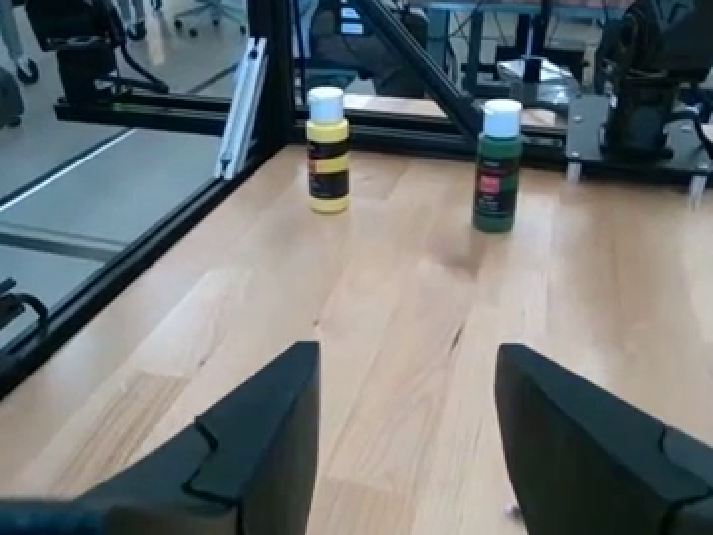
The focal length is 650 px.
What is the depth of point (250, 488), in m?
0.06
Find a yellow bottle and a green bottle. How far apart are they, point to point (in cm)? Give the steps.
Yellow bottle: at (327, 151), depth ≈ 51.7 cm
Green bottle: at (496, 167), depth ≈ 48.7 cm
Offset in the image plane ≈ 13.0 cm
Depth offset = 51.7 - 48.7 = 3.0 cm
Straight-line distance = √(offset in the image plane² + depth offset²) = √(13.0² + 3.0²) = 13.3 cm
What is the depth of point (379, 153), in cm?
66.2
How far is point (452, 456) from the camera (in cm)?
31.4
